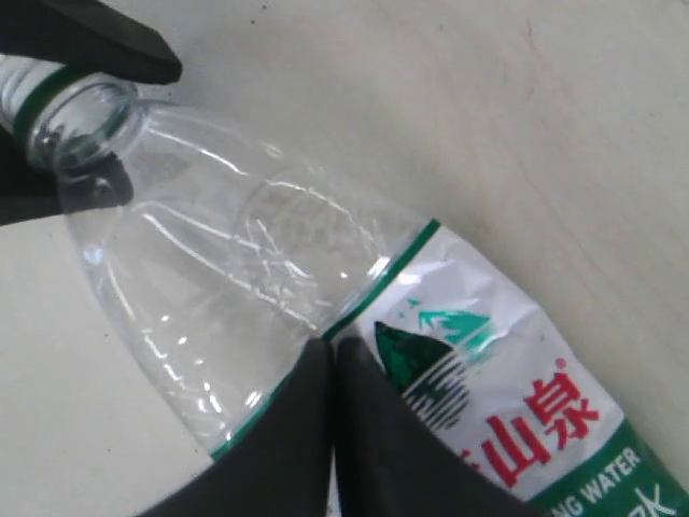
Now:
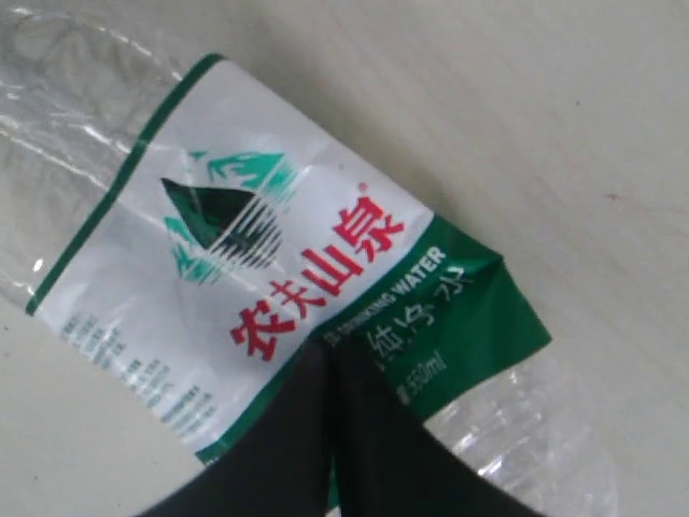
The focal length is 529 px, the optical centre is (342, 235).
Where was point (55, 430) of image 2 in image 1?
out of view
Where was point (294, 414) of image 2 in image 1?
on the gripper
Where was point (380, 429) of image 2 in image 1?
on the gripper
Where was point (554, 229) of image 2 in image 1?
out of view
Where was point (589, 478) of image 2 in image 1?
out of view
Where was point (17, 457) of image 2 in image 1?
out of view
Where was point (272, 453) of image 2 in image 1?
on the gripper
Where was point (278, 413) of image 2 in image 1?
on the gripper
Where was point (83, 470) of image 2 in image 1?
out of view
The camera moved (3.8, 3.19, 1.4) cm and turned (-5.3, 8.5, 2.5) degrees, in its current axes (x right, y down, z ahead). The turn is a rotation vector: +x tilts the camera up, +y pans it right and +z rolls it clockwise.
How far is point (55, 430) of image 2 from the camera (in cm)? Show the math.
In image 1: out of view, so can't triangulate
Estimated depth: about 15.3 cm
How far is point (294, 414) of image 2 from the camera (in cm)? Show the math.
In image 1: it moves with the camera, so can't triangulate
Estimated depth: about 8.4 cm
